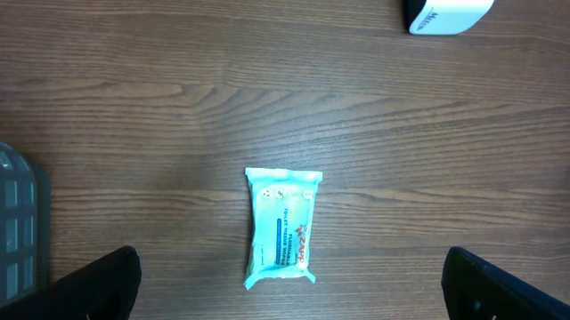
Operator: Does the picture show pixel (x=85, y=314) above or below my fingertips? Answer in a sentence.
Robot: In the picture, pixel (x=85, y=314) is below the fingertips.
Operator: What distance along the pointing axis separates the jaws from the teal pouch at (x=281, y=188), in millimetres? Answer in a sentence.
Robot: Moving straight along its axis, the tool tip reaches the level of the teal pouch at (x=281, y=188) after 208 millimetres.
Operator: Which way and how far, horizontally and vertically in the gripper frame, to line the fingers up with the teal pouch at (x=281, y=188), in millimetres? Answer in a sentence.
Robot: Aligning the claw with the teal pouch at (x=281, y=188) in the gripper's frame takes 6 millimetres left and 98 millimetres down.
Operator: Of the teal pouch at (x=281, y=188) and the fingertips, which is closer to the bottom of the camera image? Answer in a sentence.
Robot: The fingertips are closer to the bottom edge than the teal pouch at (x=281, y=188).
